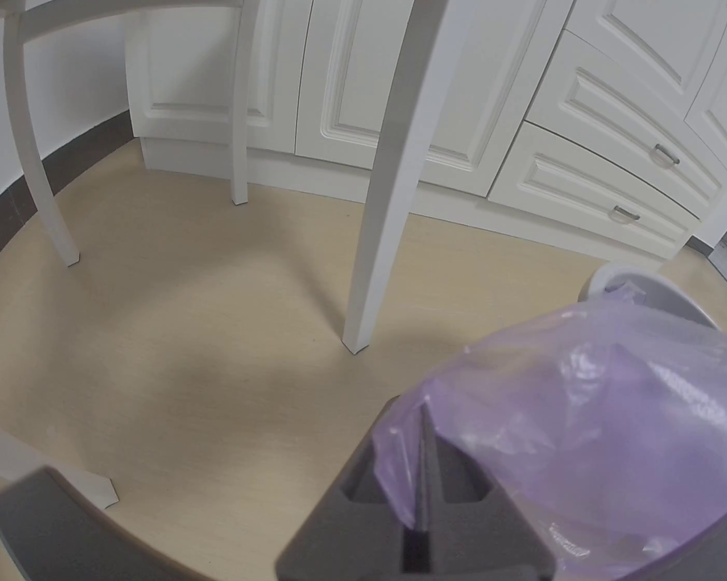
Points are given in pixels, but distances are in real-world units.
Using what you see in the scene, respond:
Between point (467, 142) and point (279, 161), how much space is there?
370mm

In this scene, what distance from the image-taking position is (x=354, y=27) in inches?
11.92

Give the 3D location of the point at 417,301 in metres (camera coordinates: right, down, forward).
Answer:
(0.082, 0.017, 0.405)

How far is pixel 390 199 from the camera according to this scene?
174 millimetres

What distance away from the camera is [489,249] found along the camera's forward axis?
0.531m

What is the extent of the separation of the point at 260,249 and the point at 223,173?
260mm

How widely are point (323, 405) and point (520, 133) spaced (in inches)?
21.17

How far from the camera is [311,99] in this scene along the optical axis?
398 millimetres

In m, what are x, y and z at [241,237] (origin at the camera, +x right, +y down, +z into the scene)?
(-0.206, -0.085, 0.435)

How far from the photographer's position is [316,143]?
1.504ft

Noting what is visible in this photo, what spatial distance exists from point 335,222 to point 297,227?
7.3cm

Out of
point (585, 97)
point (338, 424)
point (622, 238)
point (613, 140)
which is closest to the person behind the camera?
point (338, 424)

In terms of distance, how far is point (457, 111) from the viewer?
15.12 inches

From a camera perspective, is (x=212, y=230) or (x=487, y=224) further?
(x=487, y=224)

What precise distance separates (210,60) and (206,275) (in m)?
0.375

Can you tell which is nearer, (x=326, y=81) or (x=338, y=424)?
(x=338, y=424)

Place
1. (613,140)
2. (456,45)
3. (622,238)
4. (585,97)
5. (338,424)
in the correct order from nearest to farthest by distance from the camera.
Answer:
(456,45)
(338,424)
(585,97)
(613,140)
(622,238)

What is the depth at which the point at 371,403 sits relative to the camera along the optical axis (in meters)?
0.292

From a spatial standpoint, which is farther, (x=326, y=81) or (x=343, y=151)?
(x=343, y=151)

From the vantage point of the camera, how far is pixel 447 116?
1.297ft

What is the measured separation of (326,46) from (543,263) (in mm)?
621

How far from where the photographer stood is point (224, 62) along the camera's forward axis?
354 millimetres

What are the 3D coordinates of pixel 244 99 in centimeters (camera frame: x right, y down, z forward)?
(-20.0, -29.1, 35.2)
